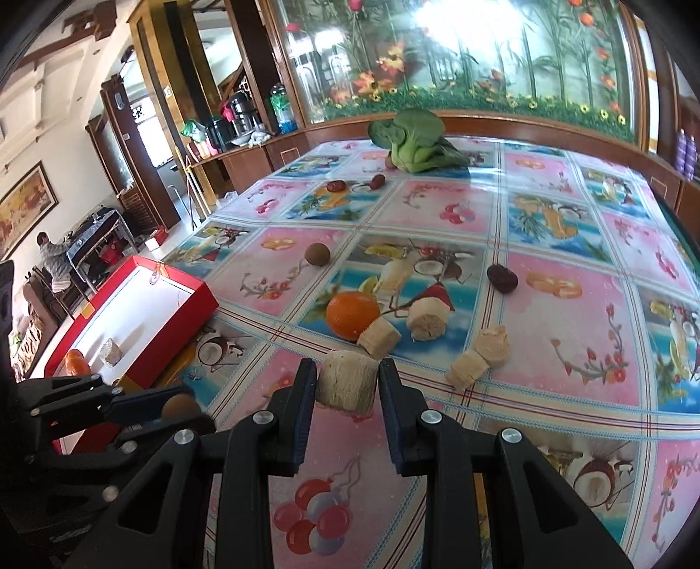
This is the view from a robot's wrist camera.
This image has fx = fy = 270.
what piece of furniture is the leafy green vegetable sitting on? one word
table
Is the spot at pixel [417, 237] further back in the scene than the spot at pixel [173, 148]?
no
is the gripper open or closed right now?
closed around a pale chunk
distance the dark date located at [502, 277] and the bok choy located at [411, 142]
Roughly is fine. Say it as you would aloud.
twenty-seven centimetres
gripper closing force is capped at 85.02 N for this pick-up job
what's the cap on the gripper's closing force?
85.02 N
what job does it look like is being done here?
picking up food items from a table
What's the distance from my viewpoint to the bok choy located at [411, 142]? Roughly is fine. Say it as you would aloud.
thirty-four centimetres
Tell me which of the floral tablecloth located at [569, 350] and the dark date located at [502, 277] sits nearer to the lens.
the floral tablecloth
